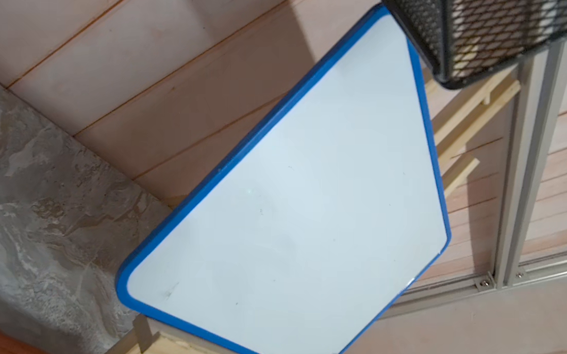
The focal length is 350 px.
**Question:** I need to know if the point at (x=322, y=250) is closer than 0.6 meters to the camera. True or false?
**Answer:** True

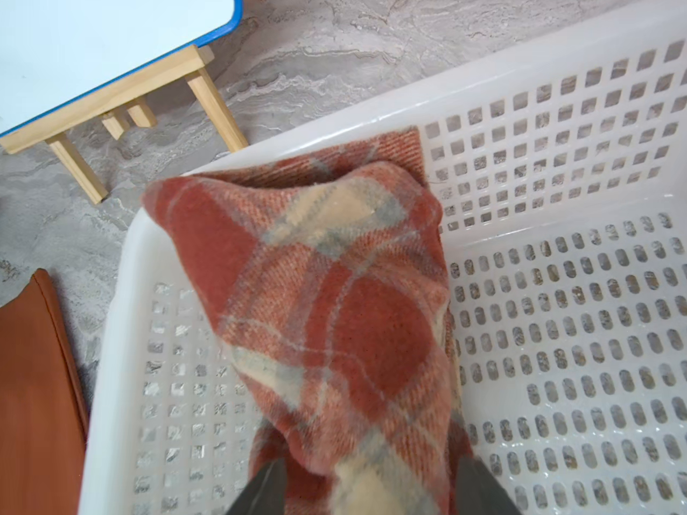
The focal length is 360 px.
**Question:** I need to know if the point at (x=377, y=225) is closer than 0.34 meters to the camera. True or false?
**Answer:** True

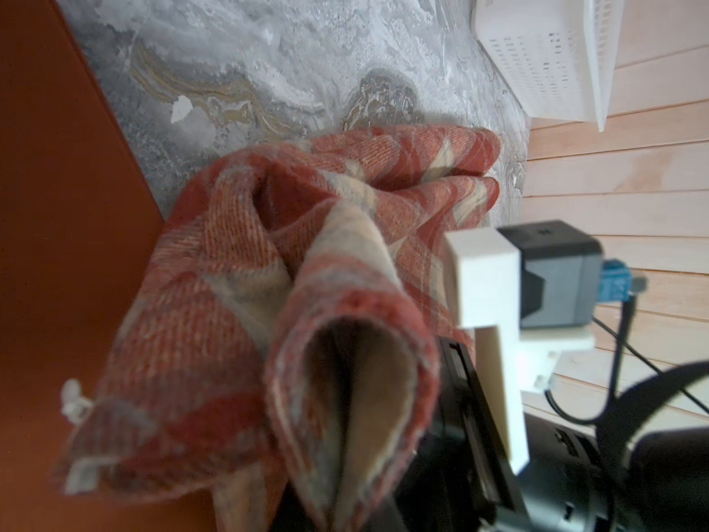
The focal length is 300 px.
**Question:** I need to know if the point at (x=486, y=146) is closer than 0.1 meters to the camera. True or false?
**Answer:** False

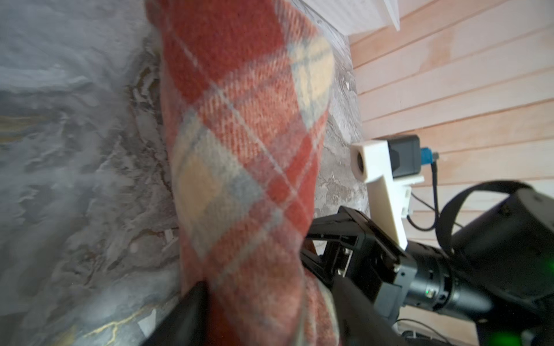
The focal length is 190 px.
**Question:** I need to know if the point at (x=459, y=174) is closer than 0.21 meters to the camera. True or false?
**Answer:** False

